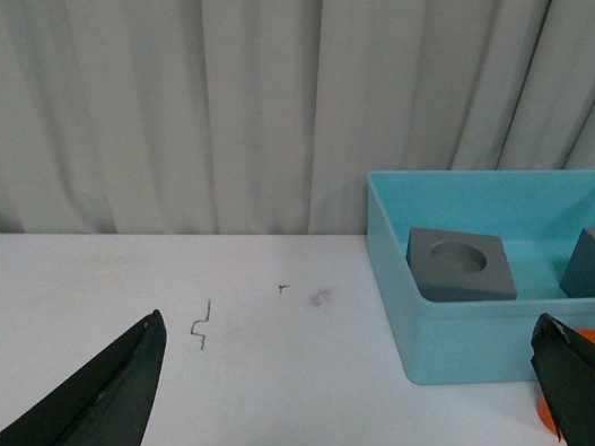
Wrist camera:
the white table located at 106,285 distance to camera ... 51 cm
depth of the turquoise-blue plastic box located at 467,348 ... 37 cm
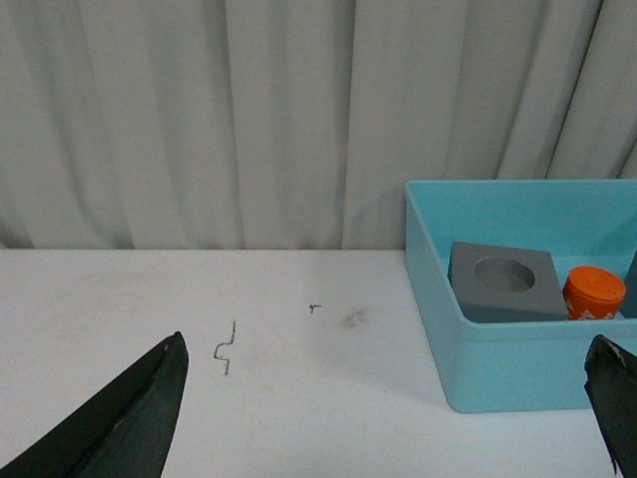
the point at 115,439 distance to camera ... 7 cm
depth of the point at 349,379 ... 43 cm
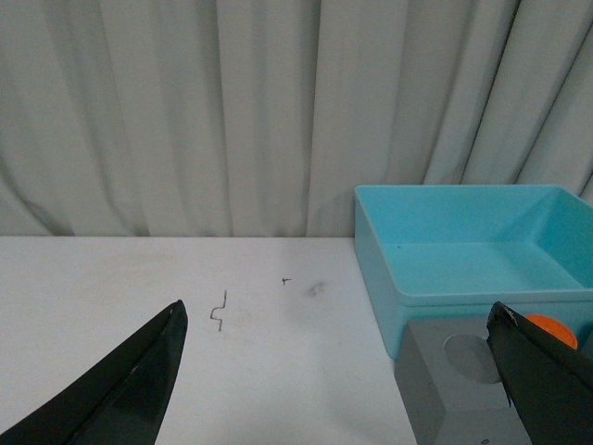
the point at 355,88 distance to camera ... 45 cm
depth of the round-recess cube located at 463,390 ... 28 cm
